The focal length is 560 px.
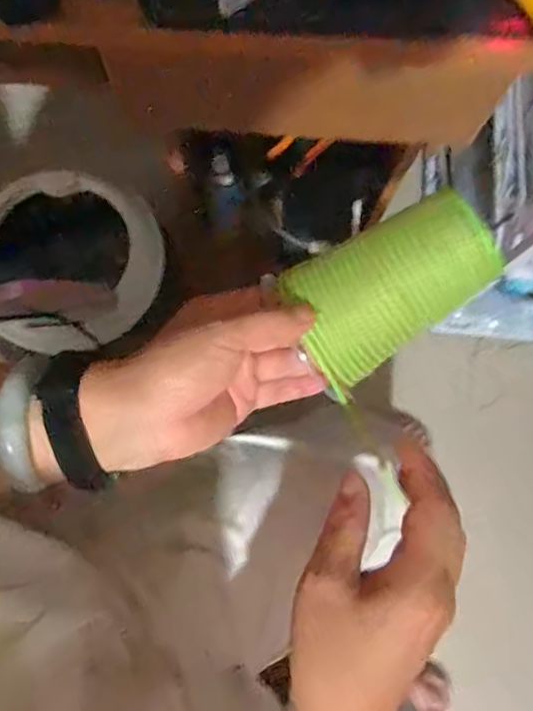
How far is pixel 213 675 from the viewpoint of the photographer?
17.19 inches

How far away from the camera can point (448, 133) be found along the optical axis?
411 mm

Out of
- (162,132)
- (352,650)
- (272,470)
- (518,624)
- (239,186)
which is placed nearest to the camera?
(352,650)

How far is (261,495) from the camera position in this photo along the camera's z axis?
0.442 metres

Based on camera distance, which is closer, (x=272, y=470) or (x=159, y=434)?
(x=159, y=434)

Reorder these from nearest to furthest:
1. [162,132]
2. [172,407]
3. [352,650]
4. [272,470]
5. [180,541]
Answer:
1. [352,650]
2. [172,407]
3. [180,541]
4. [272,470]
5. [162,132]

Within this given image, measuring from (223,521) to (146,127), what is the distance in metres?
0.505

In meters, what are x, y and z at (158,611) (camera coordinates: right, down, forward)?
(-0.076, 0.176, 0.413)

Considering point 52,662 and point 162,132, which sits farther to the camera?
point 162,132

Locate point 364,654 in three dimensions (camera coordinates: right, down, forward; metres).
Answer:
(0.041, 0.125, 0.253)

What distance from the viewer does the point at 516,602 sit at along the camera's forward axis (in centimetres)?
116.8

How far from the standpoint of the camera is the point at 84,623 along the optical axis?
1.073 ft

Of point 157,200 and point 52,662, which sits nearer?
point 52,662

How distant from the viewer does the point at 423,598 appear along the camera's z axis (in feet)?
0.829

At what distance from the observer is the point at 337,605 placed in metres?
0.262

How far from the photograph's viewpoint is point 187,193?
77.1cm

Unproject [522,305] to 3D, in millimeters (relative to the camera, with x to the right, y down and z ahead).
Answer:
(357, -72, 791)

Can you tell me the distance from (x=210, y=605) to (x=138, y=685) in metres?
0.079

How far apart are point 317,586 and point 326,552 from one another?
1.5cm

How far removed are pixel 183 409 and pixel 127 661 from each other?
0.189 meters

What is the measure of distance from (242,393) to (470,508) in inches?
43.96

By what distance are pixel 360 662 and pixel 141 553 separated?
19.5 centimetres

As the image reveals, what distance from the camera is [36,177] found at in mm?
695
